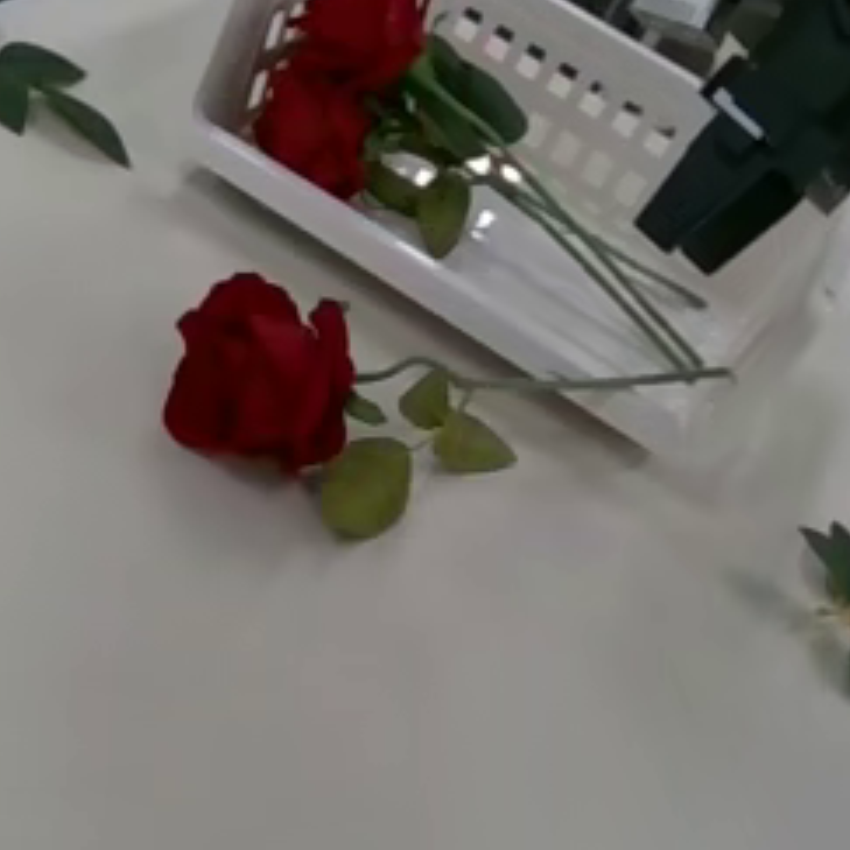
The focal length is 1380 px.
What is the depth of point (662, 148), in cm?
90.7
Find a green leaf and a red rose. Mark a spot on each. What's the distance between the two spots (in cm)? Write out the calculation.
Green leaf: at (372, 484), depth ~ 61.4 cm
Red rose: at (250, 369), depth ~ 58.4 cm
Gap in the image plane ~ 7.3 cm
Depth gap = 61.4 - 58.4 = 3.0 cm
Distance = sqrt(gap in the image plane**2 + depth gap**2) = sqrt(7.3**2 + 3.0**2) = 7.9 cm
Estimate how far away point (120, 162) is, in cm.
77.4
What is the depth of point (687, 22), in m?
0.651
